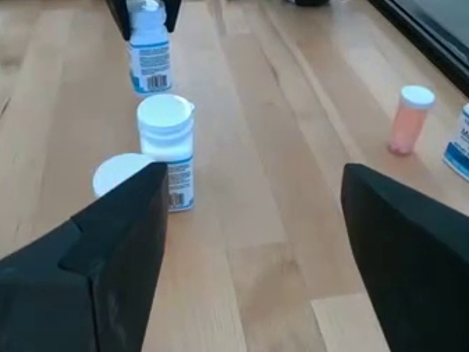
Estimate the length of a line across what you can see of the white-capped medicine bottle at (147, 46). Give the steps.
Actual size ≈ 3.7 cm
Opposite edges: (129, 48), (169, 45)
Size in the image = √((169 − 129)² + (48 − 45)²) = 40 px
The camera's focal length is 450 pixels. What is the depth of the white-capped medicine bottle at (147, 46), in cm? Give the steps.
Depth = focal length × actual size / size in the image = 450 × 3.7 / 40 = 41.6 cm
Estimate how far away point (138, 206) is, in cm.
8.3
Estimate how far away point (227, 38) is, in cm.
57.7
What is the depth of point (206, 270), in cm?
31.2
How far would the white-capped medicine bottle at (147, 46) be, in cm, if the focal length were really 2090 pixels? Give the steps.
Depth = focal length × actual size / size in the image = 2090 × 3.7 / 40 = 193.3 cm
